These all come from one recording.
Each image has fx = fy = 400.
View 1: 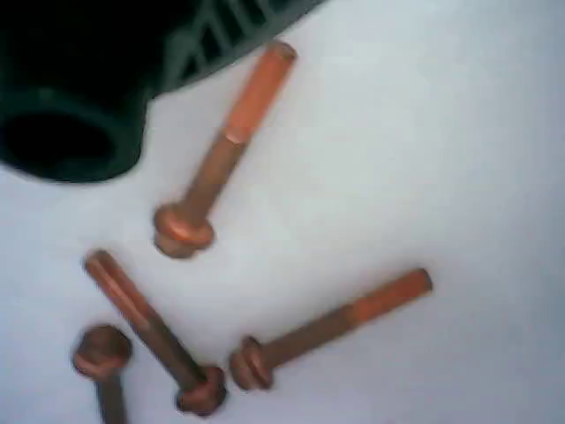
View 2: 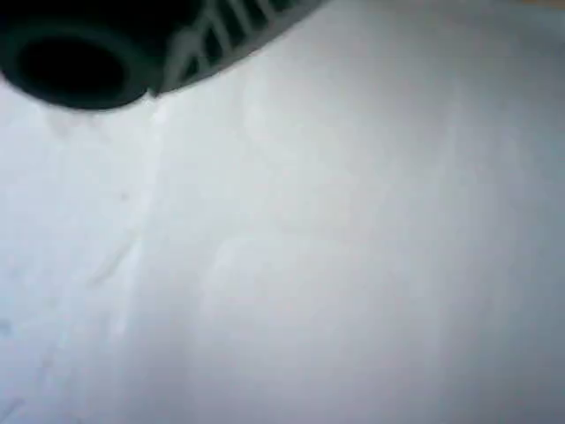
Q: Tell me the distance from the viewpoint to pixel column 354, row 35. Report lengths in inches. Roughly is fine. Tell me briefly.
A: Looks like 7 in.
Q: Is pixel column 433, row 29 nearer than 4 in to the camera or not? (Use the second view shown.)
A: No.
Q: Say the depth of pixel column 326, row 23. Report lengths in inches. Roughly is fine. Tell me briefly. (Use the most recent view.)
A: 7 in, roughly.
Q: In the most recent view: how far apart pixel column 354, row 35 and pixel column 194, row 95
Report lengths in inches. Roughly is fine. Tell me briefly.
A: Approximately 3 in.
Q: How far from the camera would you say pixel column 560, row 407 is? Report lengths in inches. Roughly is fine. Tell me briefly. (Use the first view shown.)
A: Roughly 9 in.
